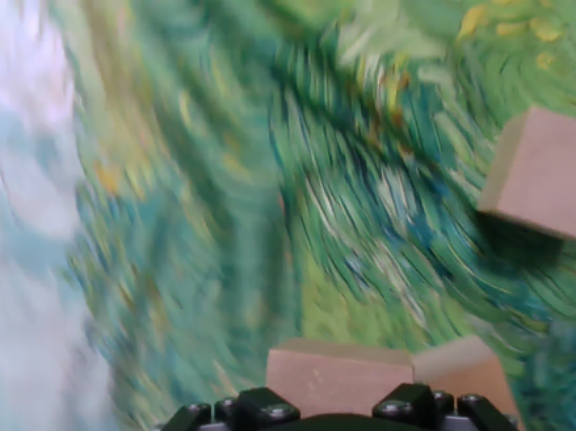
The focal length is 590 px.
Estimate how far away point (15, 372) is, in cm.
37.2
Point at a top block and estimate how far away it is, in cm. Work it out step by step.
Pixel: (562, 159)
Edges: (539, 229), (575, 120)
Apparent size = √((575 − 539)² + (229 − 120)²) = 115 px
Physical size ≈ 5.9 cm
Distance from the camera = focal length × physical size / apparent size = 590 × 5.9 / 115 = 30.3 cm
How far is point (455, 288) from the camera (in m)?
0.357
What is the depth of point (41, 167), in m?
0.369
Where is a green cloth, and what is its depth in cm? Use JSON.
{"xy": [294, 118], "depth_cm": 36.3}
